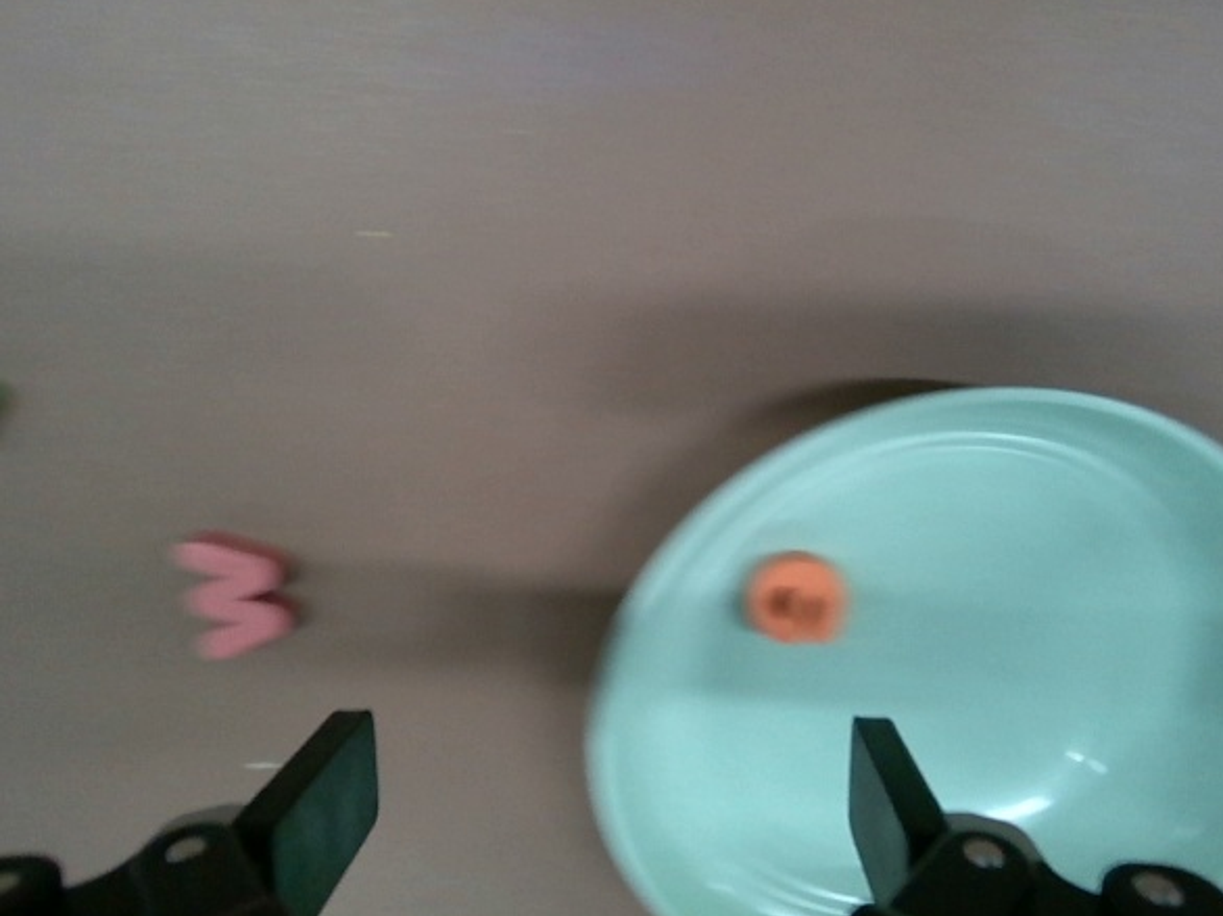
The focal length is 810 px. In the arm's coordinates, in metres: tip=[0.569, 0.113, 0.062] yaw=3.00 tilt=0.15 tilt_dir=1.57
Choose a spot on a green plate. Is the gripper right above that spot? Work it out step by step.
Green plate: pixel (1128, 775)
Spot straight below the gripper: (625, 629)
Offset right in the image ~ 0.151 m
Offset up in the image ~ -0.063 m
Image right, in the arm's axes = (cos(yaw), sin(yaw)) = (cos(3.00), sin(3.00)) = (-0.990, 0.141)
Image up, in the arm's axes = (-sin(yaw), cos(yaw)) = (-0.141, -0.990)
Move = offset right * image right + offset up * image up = 0.151 * (-0.990, 0.141) + (-0.063) * (-0.141, -0.990) = (-0.141, 0.084) m
New position = tip + move = (0.569, 0.113) + (-0.141, 0.084) = (0.428, 0.197) m
Length of the move = sqrt((-0.141)**2 + 0.084**2) = 0.164 m
Lined up (within 0.02 m)? 0.164 >= 0.02, so no
